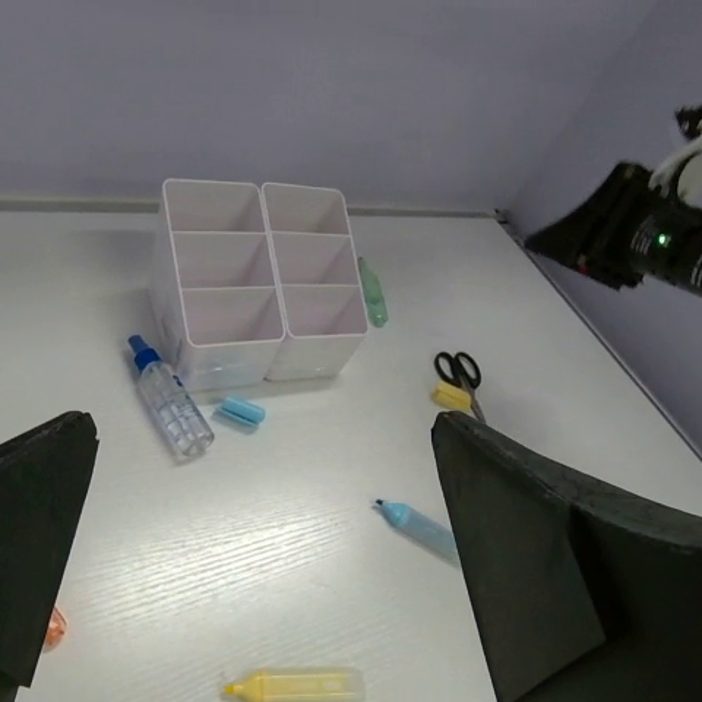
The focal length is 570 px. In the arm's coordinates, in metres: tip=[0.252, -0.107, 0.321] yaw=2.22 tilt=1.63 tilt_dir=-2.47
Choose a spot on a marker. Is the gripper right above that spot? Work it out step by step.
Marker: at (419, 527)
Spot straight below the gripper: (131, 695)
Error right in the image ≈ 0.227 m
Error up in the image ≈ 0.148 m
Image right, in the arm's axes = (cos(yaw), sin(yaw)) = (cos(2.22), sin(2.22)) = (-0.605, 0.797)
Image up, in the arm's axes = (-sin(yaw), cos(yaw)) = (-0.797, -0.605)
Move = error right * image right + error up * image up = 0.227 * (-0.605, 0.797) + 0.148 * (-0.797, -0.605) = (-0.255, 0.091) m
Target = tip + move = (0.252, -0.107) + (-0.255, 0.091) = (-0.003, -0.016) m
Distance to move = sqrt((-0.255)^2 + 0.091^2) = 0.271 m
Lined up (within 0.02 m)? 0.271 >= 0.02, so no
